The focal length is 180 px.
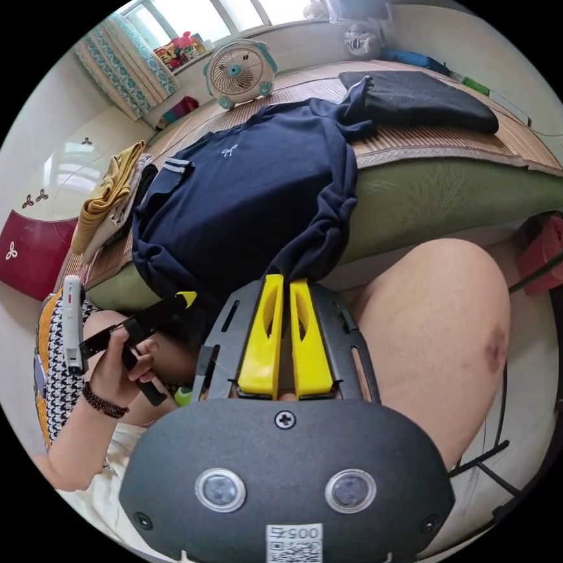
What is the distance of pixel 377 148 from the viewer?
220 mm

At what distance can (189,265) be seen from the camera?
32.2cm

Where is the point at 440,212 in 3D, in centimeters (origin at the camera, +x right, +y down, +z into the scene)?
(26.3, -11.6, 21.5)

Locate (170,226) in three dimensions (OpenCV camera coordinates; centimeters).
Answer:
(-23.9, -11.7, 33.6)

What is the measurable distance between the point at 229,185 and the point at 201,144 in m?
0.321

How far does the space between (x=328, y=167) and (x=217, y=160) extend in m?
0.288

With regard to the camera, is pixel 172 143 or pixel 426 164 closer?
pixel 426 164

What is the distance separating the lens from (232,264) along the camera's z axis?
309 mm

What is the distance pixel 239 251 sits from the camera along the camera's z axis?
297mm

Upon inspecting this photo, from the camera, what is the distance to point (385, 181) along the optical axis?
21.7cm

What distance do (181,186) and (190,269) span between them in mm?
235

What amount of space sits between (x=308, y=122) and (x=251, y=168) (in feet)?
0.546

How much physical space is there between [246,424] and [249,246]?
0.270m

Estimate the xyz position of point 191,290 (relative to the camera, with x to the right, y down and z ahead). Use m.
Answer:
(-0.174, 0.016, 0.326)

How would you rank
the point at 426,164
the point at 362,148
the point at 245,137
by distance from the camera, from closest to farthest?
1. the point at 426,164
2. the point at 362,148
3. the point at 245,137

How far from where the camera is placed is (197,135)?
1.764 ft

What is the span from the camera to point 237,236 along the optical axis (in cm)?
28.8

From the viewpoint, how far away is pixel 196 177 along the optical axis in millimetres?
370

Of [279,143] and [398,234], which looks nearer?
[398,234]

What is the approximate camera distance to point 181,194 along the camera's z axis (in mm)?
364

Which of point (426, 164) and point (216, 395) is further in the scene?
point (426, 164)

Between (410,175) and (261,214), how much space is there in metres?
0.242

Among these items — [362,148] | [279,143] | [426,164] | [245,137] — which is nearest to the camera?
[426,164]
